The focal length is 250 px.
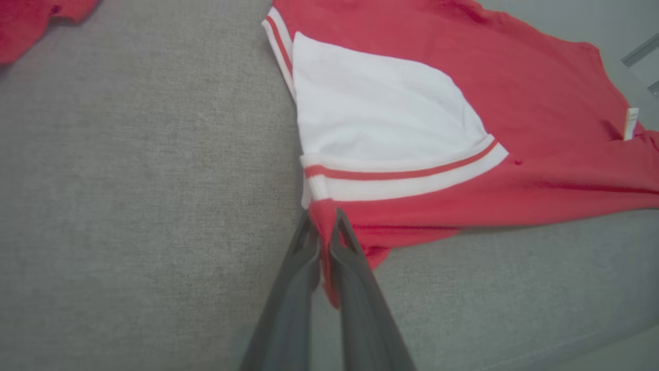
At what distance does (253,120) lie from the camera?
0.140m

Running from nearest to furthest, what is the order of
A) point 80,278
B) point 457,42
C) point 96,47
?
point 80,278 < point 96,47 < point 457,42

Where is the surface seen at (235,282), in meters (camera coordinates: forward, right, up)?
(0.113, -0.043, -0.039)

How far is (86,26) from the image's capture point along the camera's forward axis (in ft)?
0.437

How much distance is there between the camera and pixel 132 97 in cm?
12.5

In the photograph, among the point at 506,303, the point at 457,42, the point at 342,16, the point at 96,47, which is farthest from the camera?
the point at 457,42

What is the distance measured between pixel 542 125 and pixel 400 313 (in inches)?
7.81

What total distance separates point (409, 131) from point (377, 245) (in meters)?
0.074

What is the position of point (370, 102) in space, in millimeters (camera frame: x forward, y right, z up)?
(156, 25, 58)

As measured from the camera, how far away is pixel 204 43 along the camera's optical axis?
0.151m

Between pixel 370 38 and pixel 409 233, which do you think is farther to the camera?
pixel 370 38

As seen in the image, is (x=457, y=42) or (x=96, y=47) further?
(x=457, y=42)

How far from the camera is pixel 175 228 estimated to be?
11.2 cm

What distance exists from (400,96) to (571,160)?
15.8 cm

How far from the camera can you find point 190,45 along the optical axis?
14.7 centimetres

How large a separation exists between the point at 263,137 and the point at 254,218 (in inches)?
1.77

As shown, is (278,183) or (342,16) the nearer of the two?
(278,183)

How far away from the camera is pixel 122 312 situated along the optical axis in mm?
98

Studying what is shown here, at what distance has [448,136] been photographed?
164 millimetres

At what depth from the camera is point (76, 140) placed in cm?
11.1

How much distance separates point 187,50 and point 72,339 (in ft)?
0.499

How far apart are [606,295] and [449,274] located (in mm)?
155

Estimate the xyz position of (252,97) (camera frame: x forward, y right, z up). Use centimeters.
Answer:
(14.5, -4.5, 5.8)
